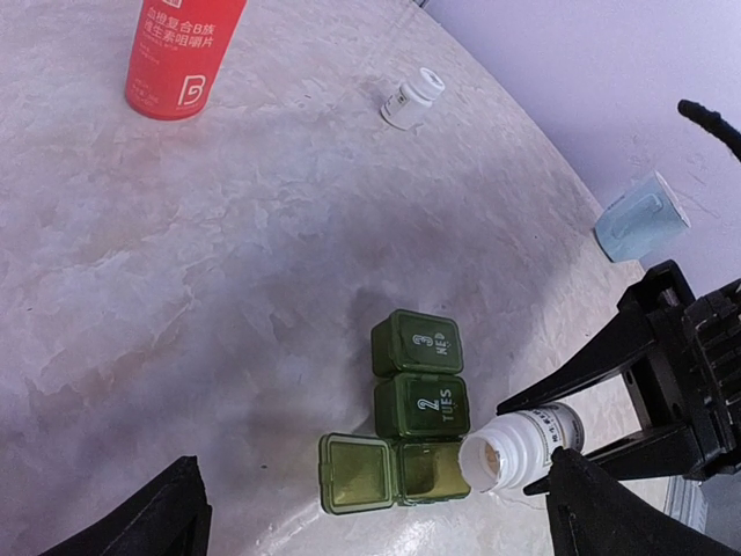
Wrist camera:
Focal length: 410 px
Question: how far is the white bottle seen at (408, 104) from the camera along each axis (x forward, y right, z up)? give three numbers in meters.
Answer: (0.300, 0.028, 0.136)

